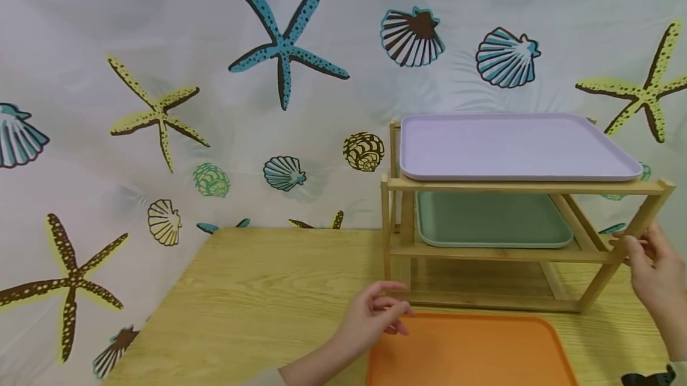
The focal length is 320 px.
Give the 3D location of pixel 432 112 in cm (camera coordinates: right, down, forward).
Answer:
(15.7, -15.8, 55.7)

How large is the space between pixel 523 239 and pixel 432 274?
0.197 meters

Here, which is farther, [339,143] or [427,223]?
[339,143]

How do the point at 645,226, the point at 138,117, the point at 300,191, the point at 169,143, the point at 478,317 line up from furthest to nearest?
the point at 300,191, the point at 169,143, the point at 138,117, the point at 478,317, the point at 645,226

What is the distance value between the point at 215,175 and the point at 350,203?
0.306 meters

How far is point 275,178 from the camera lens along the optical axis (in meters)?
0.698

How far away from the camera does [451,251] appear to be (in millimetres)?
478

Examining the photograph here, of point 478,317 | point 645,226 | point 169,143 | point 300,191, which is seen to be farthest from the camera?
point 300,191

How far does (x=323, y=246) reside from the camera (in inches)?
28.88

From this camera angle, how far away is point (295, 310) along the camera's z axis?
1.971 feet

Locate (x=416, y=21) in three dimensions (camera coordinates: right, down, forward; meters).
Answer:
(0.108, -0.280, 0.468)

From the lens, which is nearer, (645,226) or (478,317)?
(645,226)

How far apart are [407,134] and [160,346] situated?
57.6 cm

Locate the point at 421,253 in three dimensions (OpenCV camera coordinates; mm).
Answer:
(121, 103, 485)

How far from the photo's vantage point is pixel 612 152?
0.406 metres

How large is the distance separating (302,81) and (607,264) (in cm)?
57.3

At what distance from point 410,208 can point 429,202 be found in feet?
0.127

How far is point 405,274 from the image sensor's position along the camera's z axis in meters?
0.615

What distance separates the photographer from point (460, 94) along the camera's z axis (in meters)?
0.533

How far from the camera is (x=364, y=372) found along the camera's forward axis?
0.507 m

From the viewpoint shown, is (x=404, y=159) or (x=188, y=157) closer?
(x=404, y=159)

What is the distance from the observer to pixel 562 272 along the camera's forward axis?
59.6 centimetres

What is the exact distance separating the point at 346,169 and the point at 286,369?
0.409 meters
